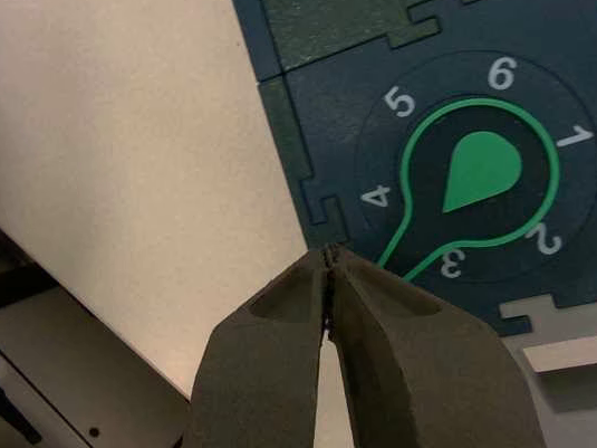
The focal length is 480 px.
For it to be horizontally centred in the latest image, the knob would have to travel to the left.
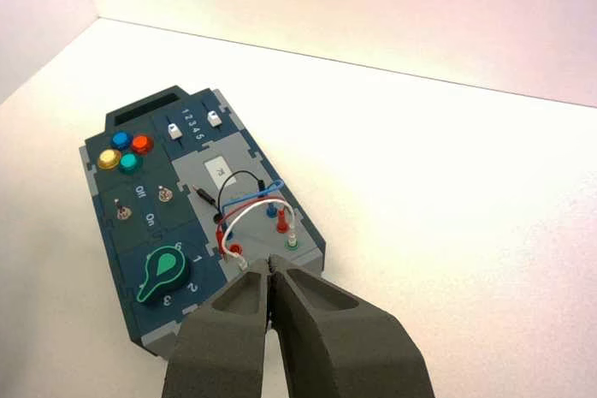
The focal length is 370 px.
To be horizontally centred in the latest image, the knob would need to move right.
